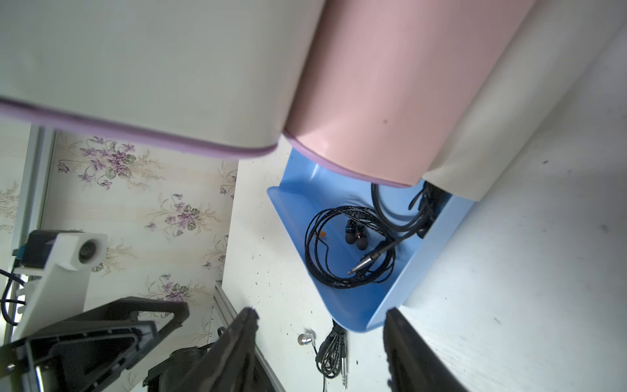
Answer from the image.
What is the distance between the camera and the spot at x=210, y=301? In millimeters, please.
676mm
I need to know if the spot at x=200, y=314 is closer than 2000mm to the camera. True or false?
true
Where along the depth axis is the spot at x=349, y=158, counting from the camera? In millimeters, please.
79mm
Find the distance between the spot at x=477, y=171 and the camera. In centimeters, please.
12cm
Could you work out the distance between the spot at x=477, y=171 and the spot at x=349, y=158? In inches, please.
4in
